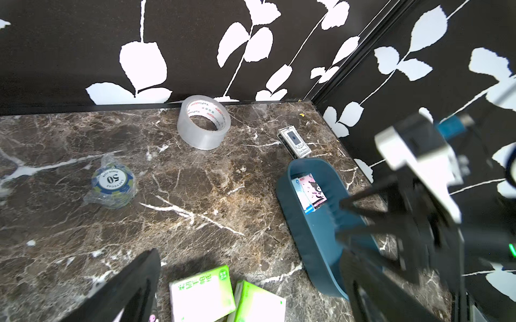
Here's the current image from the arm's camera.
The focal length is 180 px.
closer one (the white-and-green pocket tissue pack located at (201, 294), the translucent grey tape roll located at (203, 139)):
The white-and-green pocket tissue pack
the translucent grey tape roll located at (203, 139) measured width:
9.1 cm
